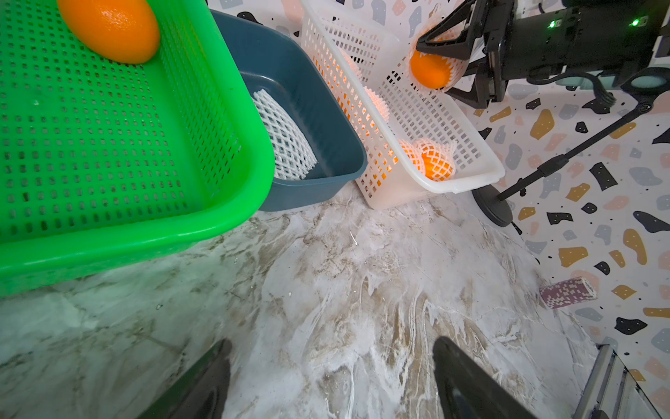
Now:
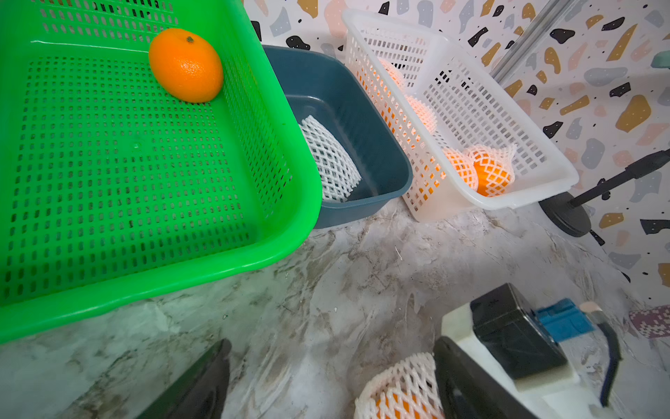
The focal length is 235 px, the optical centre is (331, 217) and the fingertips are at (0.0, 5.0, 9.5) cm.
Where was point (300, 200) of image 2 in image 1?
[250, 169]
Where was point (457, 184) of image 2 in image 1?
[408, 168]
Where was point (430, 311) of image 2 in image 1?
[382, 293]
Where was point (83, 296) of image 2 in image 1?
out of view
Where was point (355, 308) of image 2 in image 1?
[310, 292]
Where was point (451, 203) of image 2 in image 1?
[402, 188]
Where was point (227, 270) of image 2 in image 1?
[158, 238]
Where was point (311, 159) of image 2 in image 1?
[263, 128]
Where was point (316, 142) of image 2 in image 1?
[270, 118]
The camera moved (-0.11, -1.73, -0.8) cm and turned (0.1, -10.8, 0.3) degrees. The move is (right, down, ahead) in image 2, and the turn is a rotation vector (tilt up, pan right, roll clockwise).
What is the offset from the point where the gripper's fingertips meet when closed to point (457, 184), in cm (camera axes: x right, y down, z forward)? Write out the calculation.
Match in image 1: (408, 168)
Lens distortion: small
Corrected for the turn = (408, 168) rotated by (-0.1, 10.8, -0.3) degrees = (461, 164)
Parallax in y = 164 - 184 = -20 px
Pixels from centre = 164 - 217 = -53 px
Depth = (focal length * move down - pixels from centre * move ahead) / parallax = (235 * (-1.73) - (-53) * (-0.8)) / (-20) = (-406.55 - 42.4) / (-20) = -448.95 / (-20) = 22.4 cm
Right of the camera: about 12.0 cm
Down from the camera: about -2.9 cm
Offset = (right, down, depth) - fingertips = (12.0, -2.9, 22.4) - (0.0, 5.0, 9.5) = (12.0, -7.9, 12.9) cm
Between the fingers? no
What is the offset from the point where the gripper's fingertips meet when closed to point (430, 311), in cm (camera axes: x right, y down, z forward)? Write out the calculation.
Match in image 1: (382, 293)
Lens distortion: small
Corrected for the turn = (382, 293) rotated by (-0.1, 10.8, -0.3) degrees = (431, 298)
Parallax in y = 298 - 311 = -13 px
Pixels from centre = 298 - 217 = 81 px
Depth = (focal length * move down - pixels from centre * move ahead) / parallax = (235 * (-1.73) - 81 * (-0.8)) / (-13) = (-406.55 - (-64.8)) / (-13) = -341.75 / (-13) = 26.3 cm
Right of the camera: about 11.1 cm
Down from the camera: about 9.9 cm
Offset = (right, down, depth) - fingertips = (11.1, 9.9, 26.3) - (0.0, 5.0, 9.5) = (11.1, 4.9, 16.8) cm
Between the fingers? no
